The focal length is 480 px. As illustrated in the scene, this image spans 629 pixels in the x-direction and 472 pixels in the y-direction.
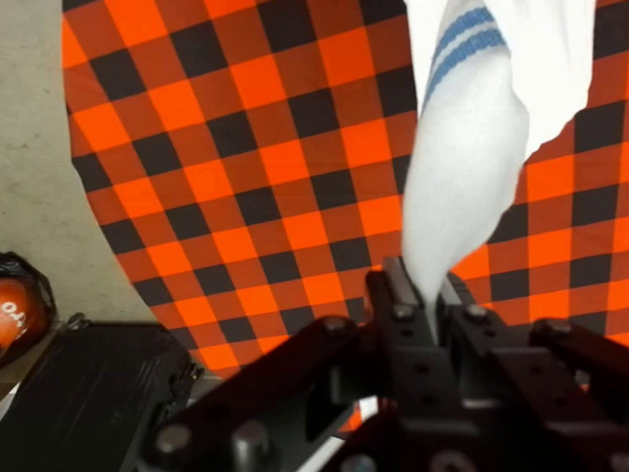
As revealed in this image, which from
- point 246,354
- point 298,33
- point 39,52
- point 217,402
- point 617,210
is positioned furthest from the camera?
point 39,52

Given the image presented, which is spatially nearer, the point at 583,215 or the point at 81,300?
the point at 583,215

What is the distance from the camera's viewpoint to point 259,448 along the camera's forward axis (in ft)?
0.284

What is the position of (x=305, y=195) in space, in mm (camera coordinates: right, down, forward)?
(-9, -42, 495)

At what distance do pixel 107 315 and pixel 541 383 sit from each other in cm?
184.2

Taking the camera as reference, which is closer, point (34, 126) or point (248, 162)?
point (248, 162)

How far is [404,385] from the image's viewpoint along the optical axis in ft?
0.307

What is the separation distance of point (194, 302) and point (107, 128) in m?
0.230

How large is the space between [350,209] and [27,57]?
116.1 centimetres

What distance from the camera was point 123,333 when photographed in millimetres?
1665

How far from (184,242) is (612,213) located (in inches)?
17.68

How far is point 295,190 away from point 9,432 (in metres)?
1.340

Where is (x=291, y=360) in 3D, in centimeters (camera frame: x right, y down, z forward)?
(-0.5, 2.8, 10.7)

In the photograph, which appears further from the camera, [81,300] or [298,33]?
[81,300]

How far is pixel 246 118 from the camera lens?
0.456 meters

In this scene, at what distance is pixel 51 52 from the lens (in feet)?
4.032

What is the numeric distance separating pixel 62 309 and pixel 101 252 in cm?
33.7

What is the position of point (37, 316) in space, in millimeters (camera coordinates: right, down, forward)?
(-930, 273, 1627)

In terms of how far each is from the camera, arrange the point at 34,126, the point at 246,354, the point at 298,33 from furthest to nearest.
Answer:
the point at 34,126, the point at 246,354, the point at 298,33

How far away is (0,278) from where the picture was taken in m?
1.524

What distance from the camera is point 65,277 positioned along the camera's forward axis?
1.650 m

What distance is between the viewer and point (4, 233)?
5.128 feet

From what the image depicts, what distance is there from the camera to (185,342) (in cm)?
63.9
